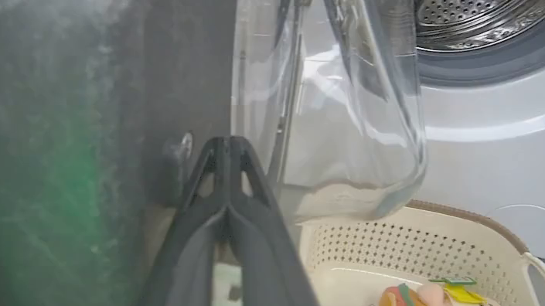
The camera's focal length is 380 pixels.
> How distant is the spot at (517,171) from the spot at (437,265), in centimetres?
Approximately 18.6 cm.
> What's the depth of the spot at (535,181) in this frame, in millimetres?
582 mm, roughly.
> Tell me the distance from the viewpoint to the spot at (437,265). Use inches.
24.7 in, roughly.
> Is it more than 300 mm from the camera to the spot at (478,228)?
yes
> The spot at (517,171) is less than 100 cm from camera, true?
yes
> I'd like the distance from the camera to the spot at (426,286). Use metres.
Around 0.547 m.
